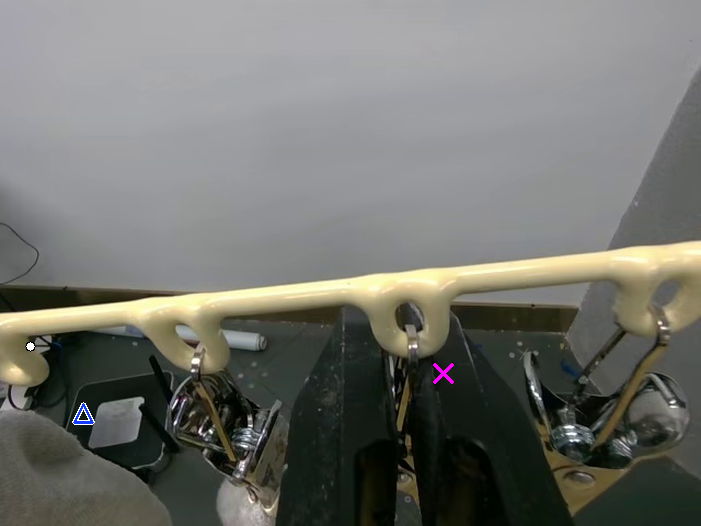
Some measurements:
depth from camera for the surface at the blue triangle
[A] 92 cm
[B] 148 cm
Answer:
A
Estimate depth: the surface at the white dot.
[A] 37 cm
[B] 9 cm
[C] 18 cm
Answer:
B
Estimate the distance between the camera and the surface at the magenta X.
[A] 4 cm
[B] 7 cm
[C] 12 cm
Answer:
B
